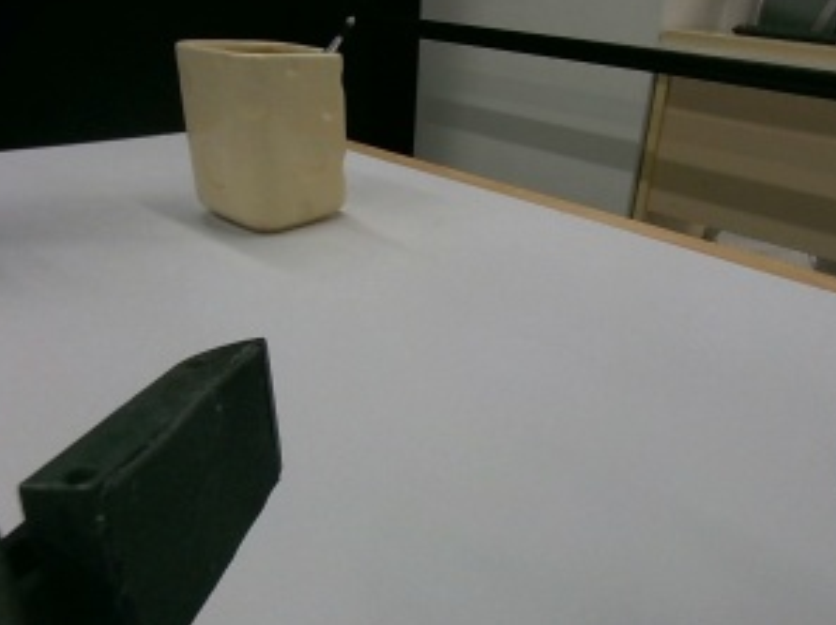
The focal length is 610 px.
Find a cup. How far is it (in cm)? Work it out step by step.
Location: (260, 88)
Edges: (190, 135), (344, 135)
Apparent size = 344 - 190 = 154 px
True size ~ 9.7 cm
Depth = focal length * true size / apparent size = 610 * 9.7 / 154 = 38.4 cm
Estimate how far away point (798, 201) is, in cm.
138.4
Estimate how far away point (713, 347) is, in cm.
31.7
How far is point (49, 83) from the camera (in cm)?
95.7
